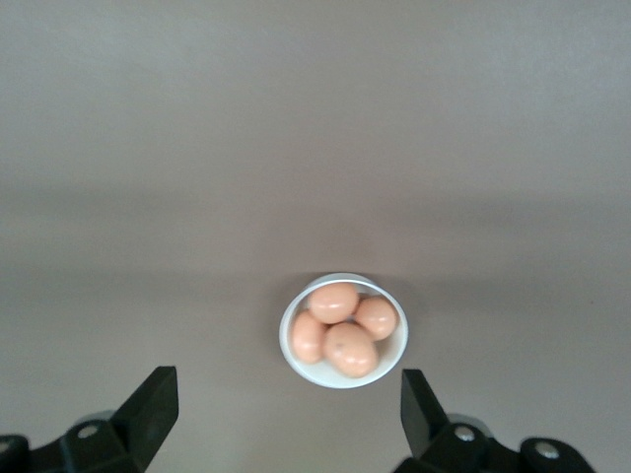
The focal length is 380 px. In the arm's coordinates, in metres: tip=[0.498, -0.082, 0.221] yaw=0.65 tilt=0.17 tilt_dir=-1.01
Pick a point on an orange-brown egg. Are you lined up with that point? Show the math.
Orange-brown egg: pixel (376, 314)
Where the gripper would land: (307, 234)
Error right in the image ≈ 0.064 m
Error up in the image ≈ -0.065 m
Image right, in the arm's axes = (cos(yaw), sin(yaw)) = (cos(0.65), sin(0.65)) = (0.796, 0.605)
Image up, in the arm's axes = (-sin(yaw), cos(yaw)) = (-0.605, 0.796)
Move = error right · image right + error up · image up = 0.064 · (0.796, 0.605) + (-0.065) · (-0.605, 0.796) = (0.090, -0.013) m
New position = tip + move = (0.498, -0.082) + (0.090, -0.013) = (0.588, -0.095) m
Distance to move = √(0.090² + (-0.013)²) = 0.091 m
Lined up (within 0.02 m)? 0.091 ≥ 0.02, so no
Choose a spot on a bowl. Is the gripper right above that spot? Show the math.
Bowl: pixel (320, 373)
Where the gripper would land: (307, 234)
Error right in the image ≈ 0.012 m
Error up in the image ≈ -0.130 m
Image right, in the arm's axes = (cos(yaw), sin(yaw)) = (cos(0.65), sin(0.65)) = (0.796, 0.605)
Image up, in the arm's axes = (-sin(yaw), cos(yaw)) = (-0.605, 0.796)
Move = error right · image right + error up · image up = 0.012 · (0.796, 0.605) + (-0.130) · (-0.605, 0.796) = (0.088, -0.096) m
New position = tip + move = (0.498, -0.082) + (0.088, -0.096) = (0.586, -0.178) m
Distance to move = √(0.088² + (-0.096)²) = 0.130 m
Lined up (within 0.02 m)? 0.130 ≥ 0.02, so no
